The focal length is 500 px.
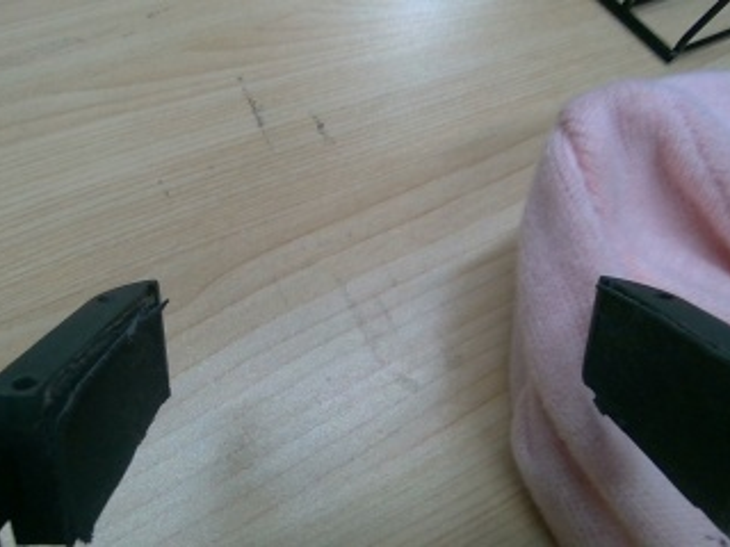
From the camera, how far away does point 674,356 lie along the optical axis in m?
0.078

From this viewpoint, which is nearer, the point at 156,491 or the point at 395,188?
the point at 156,491

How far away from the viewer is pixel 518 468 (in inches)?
5.53

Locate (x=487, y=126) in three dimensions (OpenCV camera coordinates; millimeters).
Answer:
(48, -59, 201)

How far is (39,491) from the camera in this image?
5.9cm

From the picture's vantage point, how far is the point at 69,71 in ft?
0.648

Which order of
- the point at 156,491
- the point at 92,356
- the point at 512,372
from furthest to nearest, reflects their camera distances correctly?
the point at 512,372
the point at 156,491
the point at 92,356

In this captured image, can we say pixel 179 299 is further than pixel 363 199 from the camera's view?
No

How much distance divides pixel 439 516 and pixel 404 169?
4.62 inches

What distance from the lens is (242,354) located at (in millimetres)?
151

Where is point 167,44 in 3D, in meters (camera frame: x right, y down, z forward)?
(-0.086, -0.100, 0.209)

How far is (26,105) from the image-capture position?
0.616 ft

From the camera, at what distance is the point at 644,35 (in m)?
0.231

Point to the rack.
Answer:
(687, 30)

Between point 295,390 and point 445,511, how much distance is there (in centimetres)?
5.3

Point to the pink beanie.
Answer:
[687, 192]

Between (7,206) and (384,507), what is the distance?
163 mm

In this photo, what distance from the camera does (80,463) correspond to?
0.212ft

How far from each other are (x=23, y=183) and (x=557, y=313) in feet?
0.600
